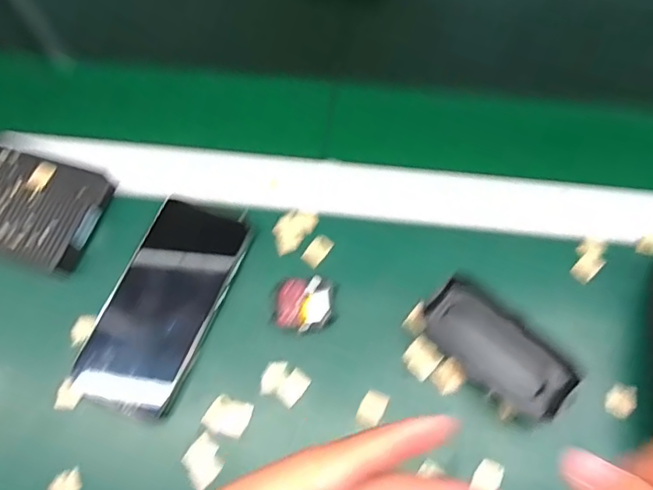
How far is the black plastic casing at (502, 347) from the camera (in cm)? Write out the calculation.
Edge pixels: (431, 299), (563, 404)
True size ≈ 11.9 cm
Apparent size = √((563 - 431)² + (404 - 299)²) = 169 px
Focal length ≈ 540 px
Depth = focal length · true size / apparent size = 540 · 11.9 / 169 = 38.0 cm
